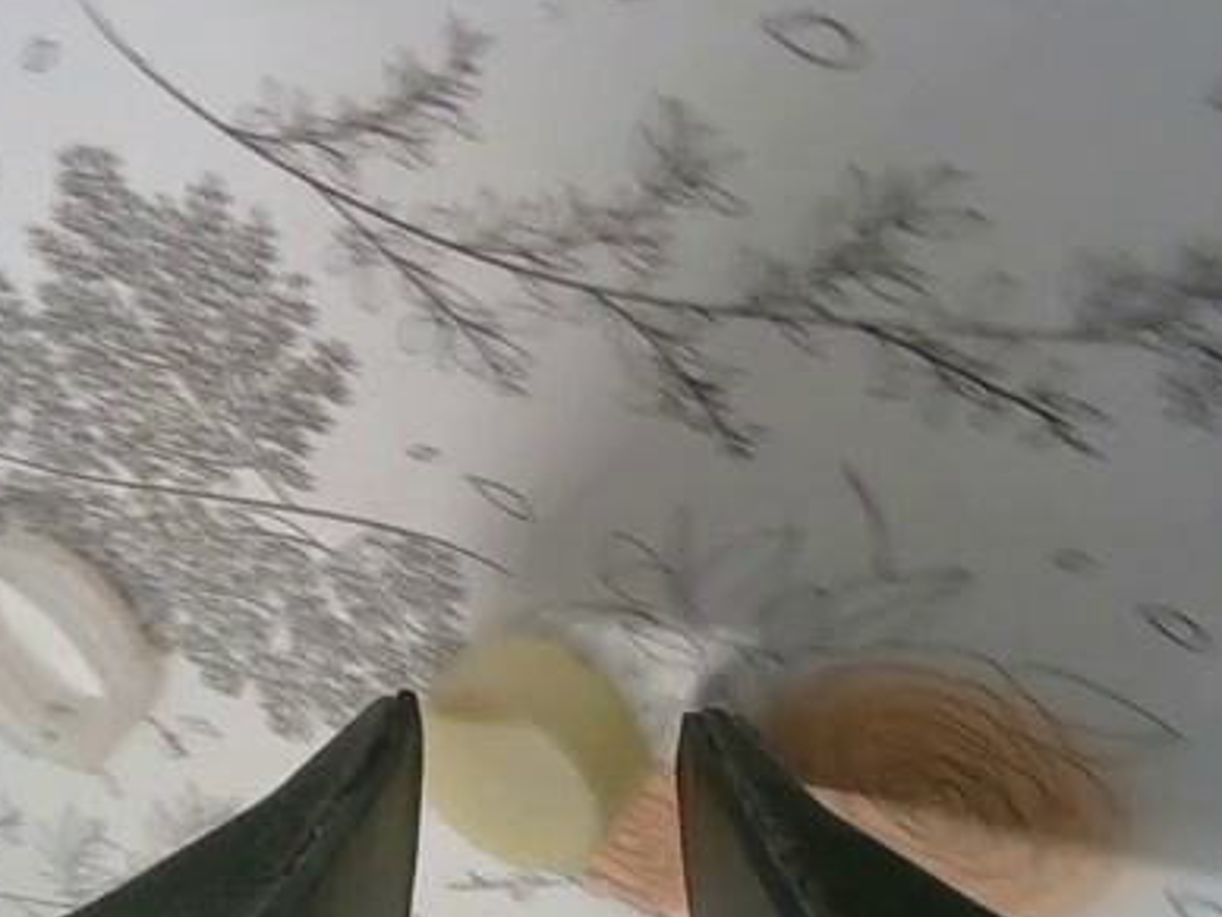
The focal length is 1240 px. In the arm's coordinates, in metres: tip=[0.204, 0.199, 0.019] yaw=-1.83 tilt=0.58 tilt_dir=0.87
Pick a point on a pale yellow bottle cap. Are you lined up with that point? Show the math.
Pale yellow bottle cap: pixel (533, 745)
Going straight down, the gripper lands at: (549, 727)
Error right in the image ≈ 0.002 m
Error up in the image ≈ 0.004 m
Image right, in the arm's axes = (cos(yaw), sin(yaw)) = (cos(-1.83), sin(-1.83)) = (-0.256, -0.967)
Image up, in the arm's axes = (-sin(yaw), cos(yaw)) = (0.967, -0.256)
Move = error right · image right + error up · image up = 0.002 · (-0.256, -0.967) + 0.004 · (0.967, -0.256) = (0.003, -0.003) m
New position = tip + move = (0.204, 0.199) + (0.003, -0.003) = (0.207, 0.196) m
Length of the move = √(0.003² + (-0.003)²) = 0.004 m
Lined up (within 0.02 m)? 0.004 < 0.02, so yes
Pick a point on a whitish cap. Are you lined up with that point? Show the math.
Whitish cap: pixel (42, 644)
Going straight down, the gripper lands at: (549, 727)
Error right in the image ≈ -0.105 m
Error up in the image ≈ -0.034 m (measured parallel to the ground, though from here the point appears above the landing spot)
Image right, in the arm's axes = (cos(yaw), sin(yaw)) = (cos(-1.83), sin(-1.83)) = (-0.256, -0.967)
Image up, in the arm's axes = (-sin(yaw), cos(yaw)) = (0.967, -0.256)
Move = error right · image right + error up · image up = -0.105 · (-0.256, -0.967) + (-0.034) · (0.967, -0.256) = (-0.006, 0.110) m
New position = tip + move = (0.204, 0.199) + (-0.006, 0.110) = (0.198, 0.309) m
Length of the move = √((-0.006)² + 0.110²) = 0.110 m
Lined up (within 0.02 m)? 0.110 ≥ 0.02, so no
